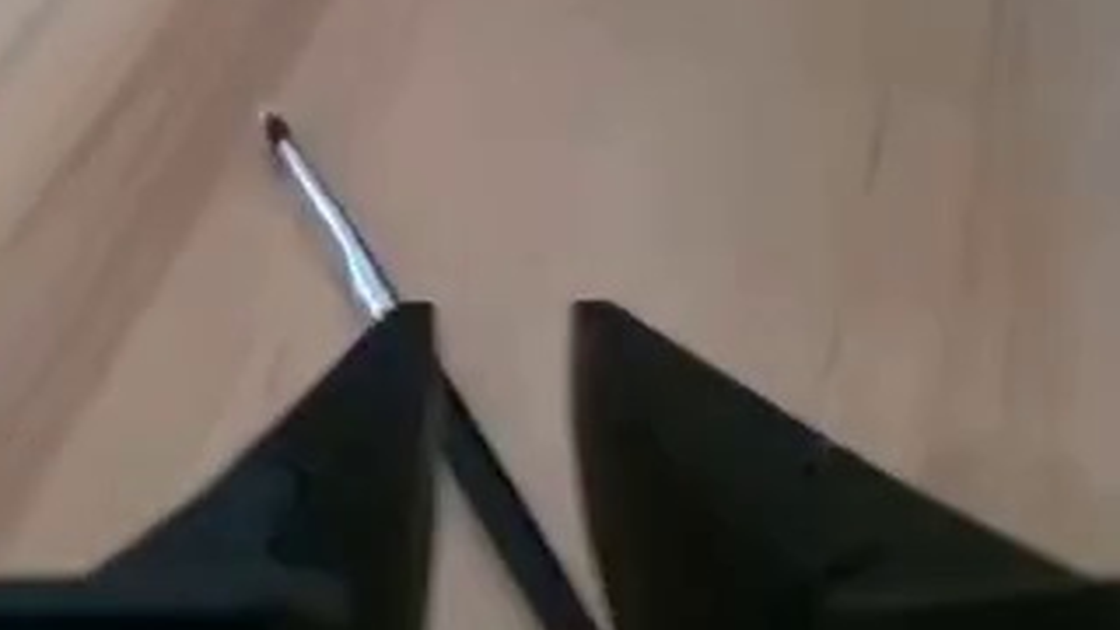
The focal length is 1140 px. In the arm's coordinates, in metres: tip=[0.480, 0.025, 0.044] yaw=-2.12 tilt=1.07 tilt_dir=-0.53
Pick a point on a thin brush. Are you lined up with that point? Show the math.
Thin brush: at (344, 253)
Where the gripper would land if it went straight down: (503, 561)
Gap right in the image: about -0.022 m
Gap up in the image: about 0.047 m
Image right, in the arm's axes = (cos(yaw), sin(yaw)) = (cos(-2.12), sin(-2.12)) = (-0.522, -0.853)
Image up, in the arm's axes = (-sin(yaw), cos(yaw)) = (0.853, -0.522)
Move = gap right * image right + gap up * image up = -0.022 * (-0.522, -0.853) + 0.047 * (0.853, -0.522) = (0.052, -0.006) m
Target = tip + move = (0.480, 0.025) + (0.052, -0.006) = (0.532, 0.019) m
Distance to move = sqrt(0.052^2 + (-0.006)^2) = 0.052 m
Lined up (within 0.02 m)? 0.052 >= 0.02, so no
